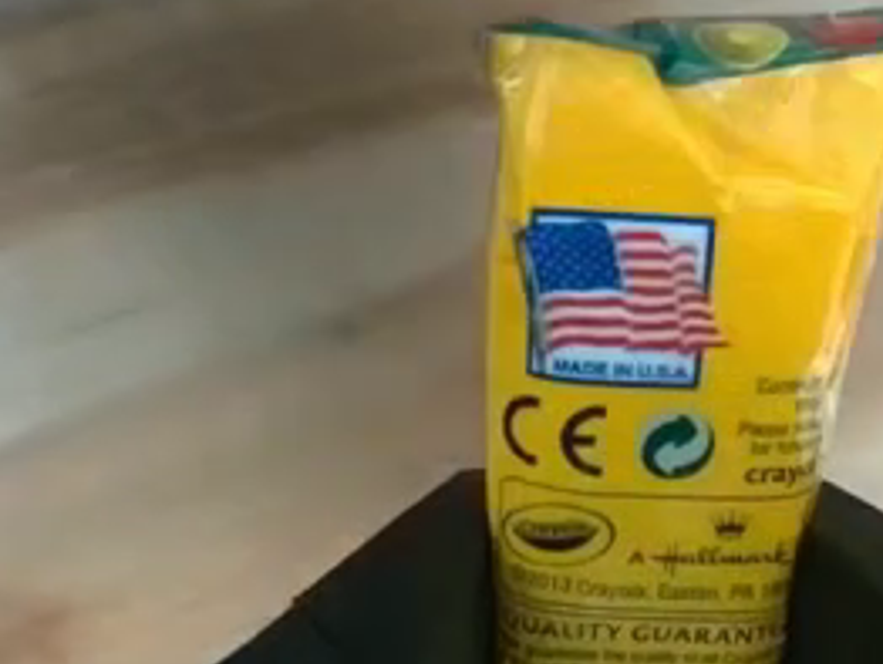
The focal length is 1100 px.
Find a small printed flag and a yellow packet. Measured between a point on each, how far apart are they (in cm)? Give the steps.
Small printed flag: pixel (611, 278), depth ≈ 7.8 cm
Yellow packet: pixel (702, 133), depth ≈ 7.5 cm
Offset in the image plane ≈ 1.2 cm
Depth offset = 7.8 - 7.5 = 0.3 cm
Straight-line distance = √(offset in the image plane² + depth offset²) = √(1.2² + 0.3²) = 1.2 cm
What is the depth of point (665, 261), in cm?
7.7
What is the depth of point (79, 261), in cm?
11.6
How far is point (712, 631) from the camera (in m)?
0.086
